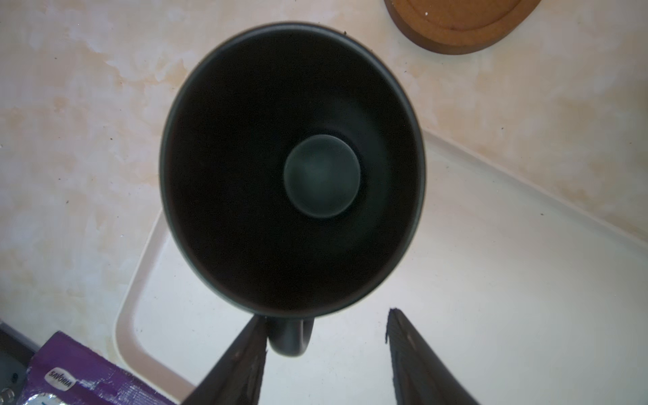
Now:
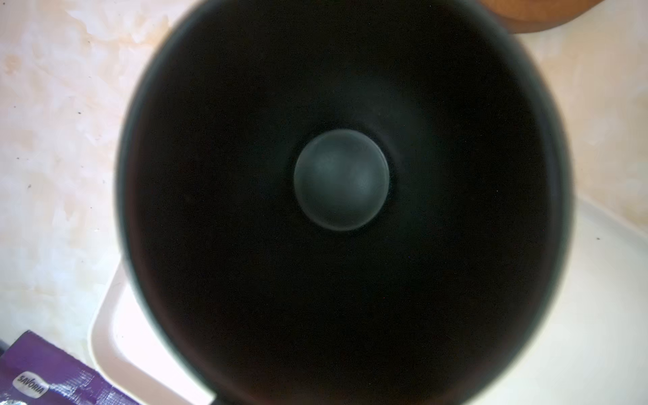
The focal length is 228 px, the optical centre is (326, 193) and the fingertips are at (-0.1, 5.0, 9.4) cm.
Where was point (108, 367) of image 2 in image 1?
[130, 359]
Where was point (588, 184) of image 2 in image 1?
[528, 170]
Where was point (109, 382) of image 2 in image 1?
[130, 373]
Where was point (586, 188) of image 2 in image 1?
[526, 173]
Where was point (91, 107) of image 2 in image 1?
[121, 134]
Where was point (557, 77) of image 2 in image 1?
[490, 86]
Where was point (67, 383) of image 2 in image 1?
[91, 378]
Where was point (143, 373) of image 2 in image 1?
[160, 364]
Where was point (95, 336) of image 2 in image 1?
[118, 330]
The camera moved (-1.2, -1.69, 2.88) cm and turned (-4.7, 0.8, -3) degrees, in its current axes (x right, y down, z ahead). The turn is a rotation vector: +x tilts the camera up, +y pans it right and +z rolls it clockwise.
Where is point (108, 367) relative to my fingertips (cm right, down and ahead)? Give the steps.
In image 1: (130, 359)
Lens distortion: small
With the camera's turn undone = (130, 359) rotated by (4.7, -0.8, 3) degrees = (127, 324)
Shift in y = 324 − 367 = -43 px
Pixels from centre = 324 − 193 = 131 px
Depth = (focal length × move down − pixels from centre × move ahead) / shift = (228 × (-1.69) − 131 × 2.88) / (-43) = (-385.32 − 377.28) / (-43) = -762.6 / (-43) = 17.7 cm
Right of the camera ≈ -17.0 cm
Down from the camera ≈ 12.7 cm
Offset = (right, down, depth) − fingertips = (-17.0, 12.7, 17.7) − (-0.1, 5.0, 9.4) = (-16.9, 7.7, 8.3) cm
Would the fingertips close on that exact spot? no
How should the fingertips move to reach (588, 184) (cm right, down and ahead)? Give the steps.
In image 1: (528, 170)
Lens distortion: small
With the camera's turn undone = (528, 170) rotated by (4.7, -0.8, 3) degrees = (526, 162)
Shift in x = 526 − 588 = -62 px
Pixels from centre = 526 − 326 = 200 px
Depth = (focal length × move right − pixels from centre × move ahead) / shift = (228 × (-1.2) − 200 × 2.88) / (-62) = (-273.6 − 576) / (-62) = -849.6 / (-62) = 13.7 cm
Right of the camera = (x − centre x) × depth / focal length = (588 − 326) × 13.7 / 228 = 15.7 cm
Down from the camera = (y − centre y) × depth / focal length = (184 − 193) × 13.7 / 228 = -0.5 cm
Offset = (right, down, depth) − fingertips = (15.7, -0.5, 13.7) − (-0.1, 5.0, 9.4) = (15.8, -5.5, 4.3) cm
Would the fingertips close on that exact spot? no
